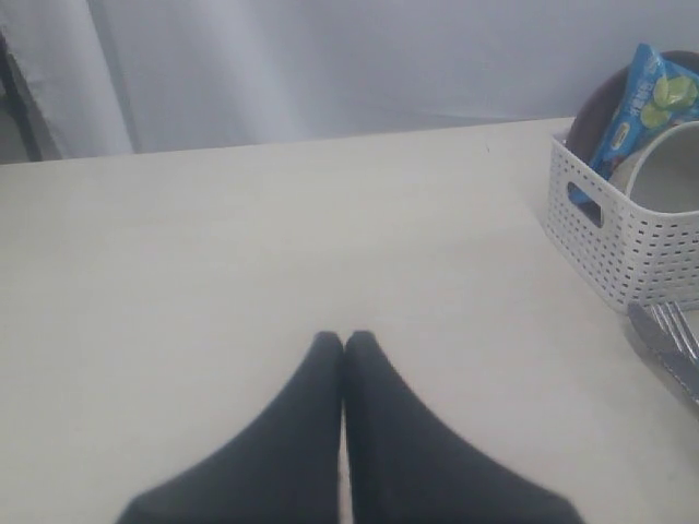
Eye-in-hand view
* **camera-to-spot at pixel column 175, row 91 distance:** 92.8 cm
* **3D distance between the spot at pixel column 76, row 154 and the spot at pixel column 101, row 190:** 45.1 cm
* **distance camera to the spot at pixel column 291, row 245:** 49.7 cm
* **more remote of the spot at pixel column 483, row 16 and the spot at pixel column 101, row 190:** the spot at pixel column 483, row 16
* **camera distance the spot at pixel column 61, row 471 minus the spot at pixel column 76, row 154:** -67.3 cm
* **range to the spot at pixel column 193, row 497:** 5.6 cm
